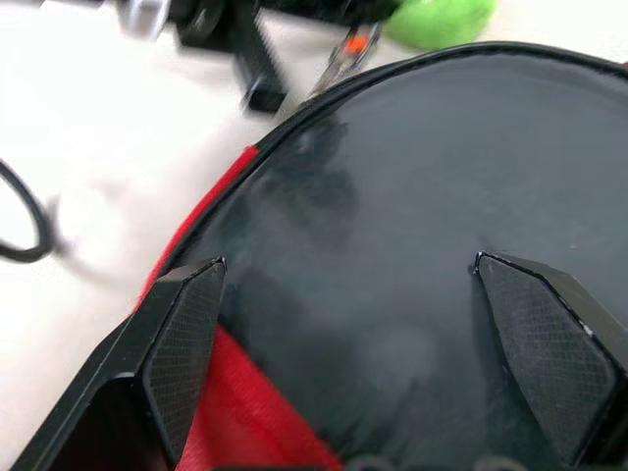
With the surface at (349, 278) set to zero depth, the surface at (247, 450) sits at -0.03 m.
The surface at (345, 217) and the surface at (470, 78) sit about 0.07 m from each other.
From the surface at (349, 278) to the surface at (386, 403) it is 0.03 m.
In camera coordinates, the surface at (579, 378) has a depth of 0.07 m.
